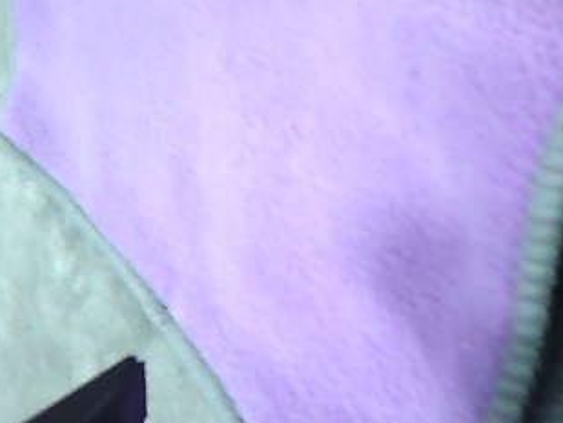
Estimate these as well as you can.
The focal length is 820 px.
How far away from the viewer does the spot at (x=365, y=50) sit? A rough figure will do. Looks like 14cm.
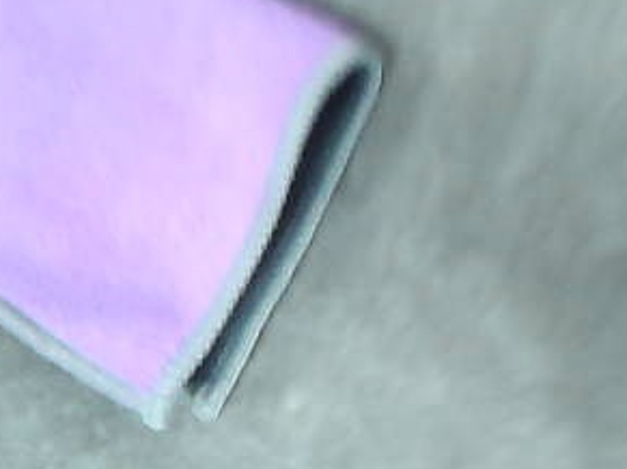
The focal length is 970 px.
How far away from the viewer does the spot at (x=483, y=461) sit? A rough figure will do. Looks like 22cm.
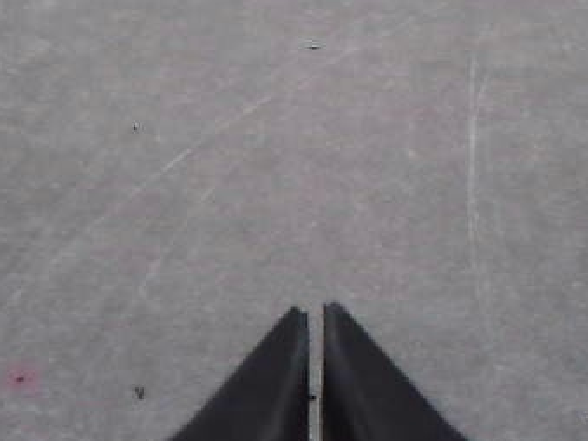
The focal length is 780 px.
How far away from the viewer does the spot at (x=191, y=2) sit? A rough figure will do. Looks like 48cm.
